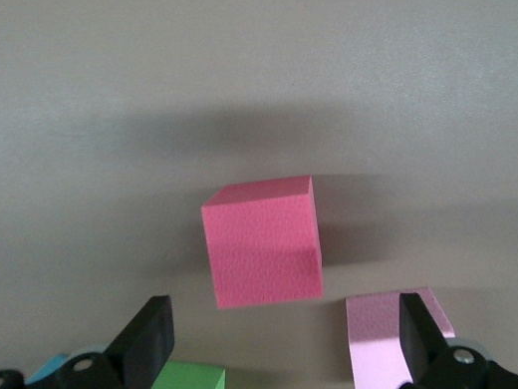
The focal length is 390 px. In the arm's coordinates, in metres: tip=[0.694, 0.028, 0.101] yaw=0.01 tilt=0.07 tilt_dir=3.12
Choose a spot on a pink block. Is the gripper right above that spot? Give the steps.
Pink block: pixel (260, 224)
Where the gripper would land: (297, 258)
Error right in the picture ≈ -0.020 m
Error up in the picture ≈ 0.019 m
Picture right, in the arm's axes = (cos(yaw), sin(yaw)) = (cos(0.01), sin(0.01)) = (1.000, 0.010)
Picture up, in the arm's axes = (-sin(yaw), cos(yaw)) = (-0.010, 1.000)
Move = error right × picture right + error up × picture up = -0.020 × (1.000, 0.010) + 0.019 × (-0.010, 1.000) = (-0.020, 0.019) m
New position = tip + move = (0.694, 0.028) + (-0.020, 0.019) = (0.674, 0.047) m
Distance to move = √((-0.020)² + 0.019²) = 0.028 m
Lined up (within 0.02 m)? 0.028 ≥ 0.02, so no
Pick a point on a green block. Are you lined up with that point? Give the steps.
Green block: pixel (182, 379)
Where the gripper would land: (297, 258)
Error right in the picture ≈ -0.087 m
Error up in the picture ≈ -0.105 m
Picture right, in the arm's axes = (cos(yaw), sin(yaw)) = (cos(0.01), sin(0.01)) = (1.000, 0.010)
Picture up, in the arm's axes = (-sin(yaw), cos(yaw)) = (-0.010, 1.000)
Move = error right × picture right + error up × picture up = -0.087 × (1.000, 0.010) + (-0.105) × (-0.010, 1.000) = (-0.086, -0.106) m
New position = tip + move = (0.694, 0.028) + (-0.086, -0.106) = (0.608, -0.078) m
Distance to move = √((-0.086)² + (-0.106)²) = 0.136 m
Lined up (within 0.02 m)? 0.136 ≥ 0.02, so no
